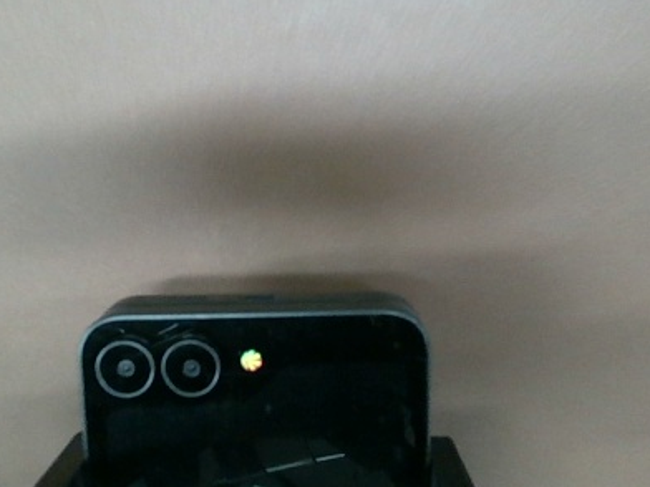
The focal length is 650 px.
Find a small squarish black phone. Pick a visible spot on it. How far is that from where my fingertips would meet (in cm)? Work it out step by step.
Where the fingertips would meet: pixel (263, 458), depth ≈ 16.4 cm
Small squarish black phone: pixel (256, 424), depth ≈ 13.5 cm
Forward = object depth − fingertip depth = 13.5 − 16.4 = -2.9 cm
Right of the fingertips ≈ 0.0 cm
Down from the fingertips ≈ -1.8 cm
Total distance = √(forward² + right² + down²) = √((-2.9)² + 0.0² + (-1.8)²) = 3.4 cm
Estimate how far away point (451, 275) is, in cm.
16.5
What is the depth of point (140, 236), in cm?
16.6
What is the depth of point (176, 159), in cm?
16.1
